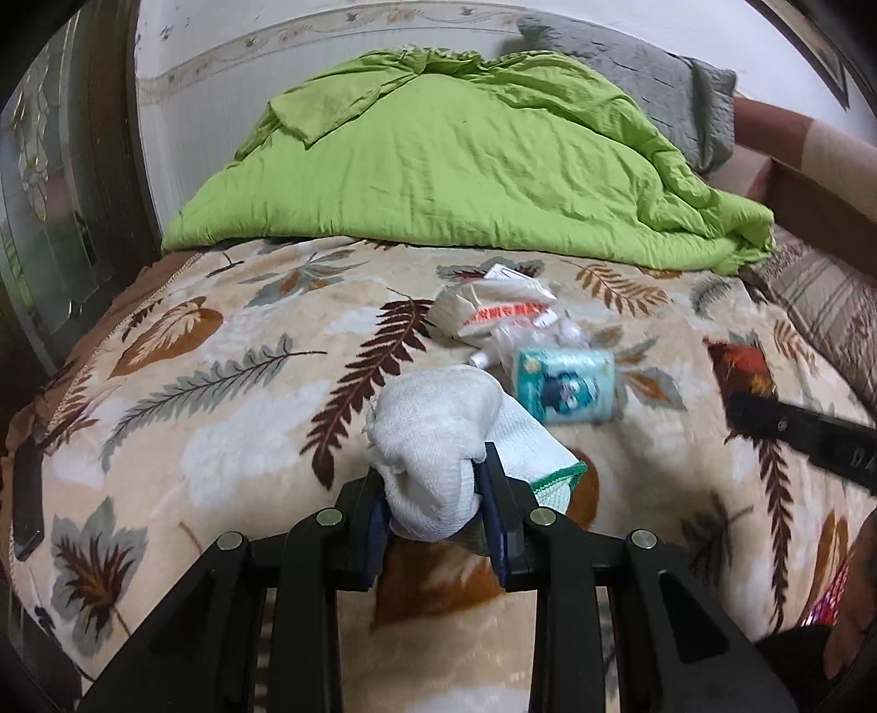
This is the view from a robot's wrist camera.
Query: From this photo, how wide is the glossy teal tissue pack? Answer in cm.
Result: 5.6
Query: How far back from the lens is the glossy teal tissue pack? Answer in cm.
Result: 22.6
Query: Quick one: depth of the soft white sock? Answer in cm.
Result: 8.6
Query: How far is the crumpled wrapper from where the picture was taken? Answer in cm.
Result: 27.8
